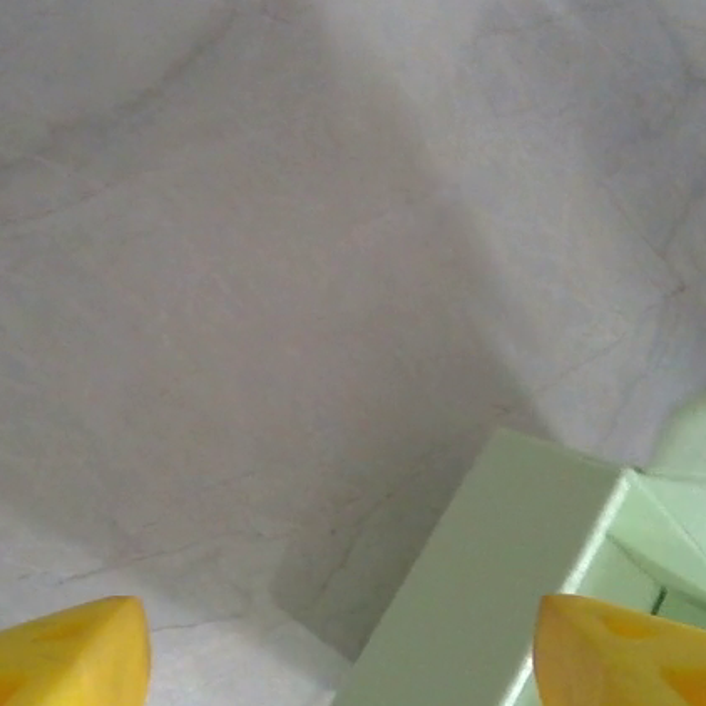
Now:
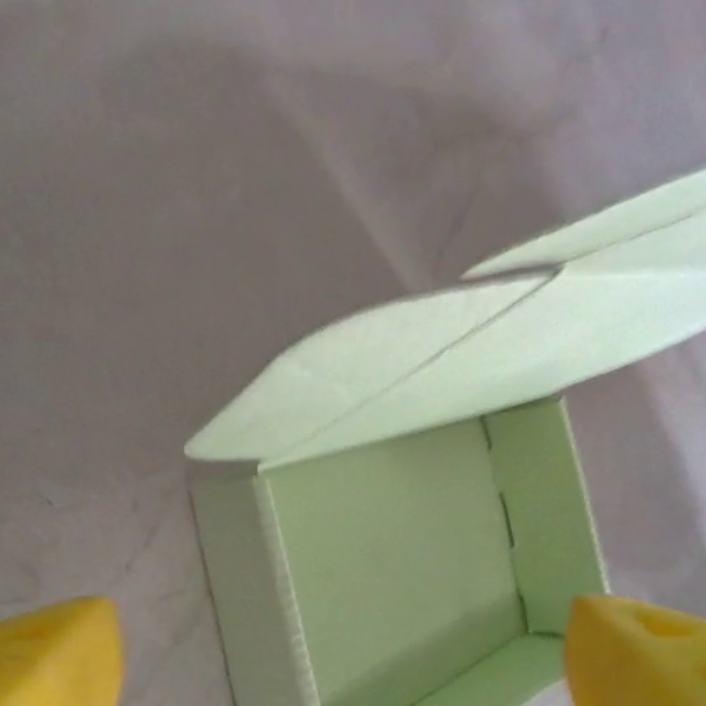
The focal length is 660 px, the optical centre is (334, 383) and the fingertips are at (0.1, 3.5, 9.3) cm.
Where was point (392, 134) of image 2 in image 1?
[634, 81]
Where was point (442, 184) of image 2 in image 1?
[689, 140]
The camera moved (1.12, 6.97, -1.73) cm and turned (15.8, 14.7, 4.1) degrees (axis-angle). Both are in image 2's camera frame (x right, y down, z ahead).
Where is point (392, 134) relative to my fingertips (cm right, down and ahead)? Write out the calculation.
In image 1: (634, 81)
Lens distortion: small
Corrected for the turn = (634, 81) rotated by (-15.8, -14.7, -4.1) degrees = (419, 283)
Disparity in y = 283 − 134 = 149 px
Pixels from centre = 283 − 383 = -100 px
Depth = (focal length × move down − pixels from centre × move ahead) / disparity = (660 × 6.97 − (-100) × (-1.73)) / 149 = (4600.2 − 173) / 149 = 4427.2 / 149 = 29.7 cm
Right of the camera = (x − centre x) × depth / focal length = (392 − 334) × 29.7 / 660 = 2.6 cm
Down from the camera = (y − centre y) × depth / focal length = (134 − 383) × 29.7 / 660 = -11.2 cm
From the fingertips = (right, down, depth) − fingertips = (2.6, -11.2, 29.7) − (0.1, 3.5, 9.3) = (2.5, -14.7, 20.4) cm
Is that point where the fingertips would close? no
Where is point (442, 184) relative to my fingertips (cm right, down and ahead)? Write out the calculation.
In image 1: (689, 140)
Lens distortion: small
Corrected for the turn = (689, 140) rotated by (-15.8, -14.7, -4.1) degrees = (470, 330)
Disparity in y = 330 − 184 = 146 px
Pixels from centre = 330 − 383 = -53 px
Depth = (focal length × move down − pixels from centre × move ahead) / disparity = (660 × 6.97 − (-53) × (-1.73)) / 146 = (4600.2 − 91.69) / 146 = 4508.51 / 146 = 30.9 cm
Right of the camera = (x − centre x) × depth / focal length = (442 − 334) × 30.9 / 660 = 5.1 cm
Down from the camera = (y − centre y) × depth / focal length = (184 − 383) × 30.9 / 660 = -9.3 cm
From the fingertips = (right, down, depth) − fingertips = (5.1, -9.3, 30.9) − (0.1, 3.5, 9.3) = (5.0, -12.8, 21.6) cm
Is that point where the fingertips would close? no
